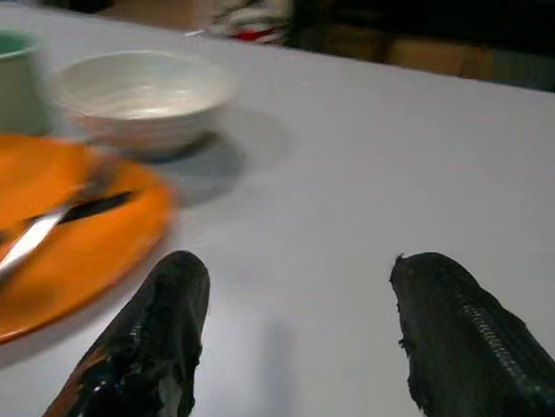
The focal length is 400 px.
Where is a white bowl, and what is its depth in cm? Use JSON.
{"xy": [141, 99], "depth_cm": 40.8}
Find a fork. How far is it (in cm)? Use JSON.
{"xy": [18, 258], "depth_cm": 25.5}
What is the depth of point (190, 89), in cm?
39.6
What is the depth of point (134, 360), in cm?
6.3
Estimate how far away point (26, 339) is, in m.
0.219
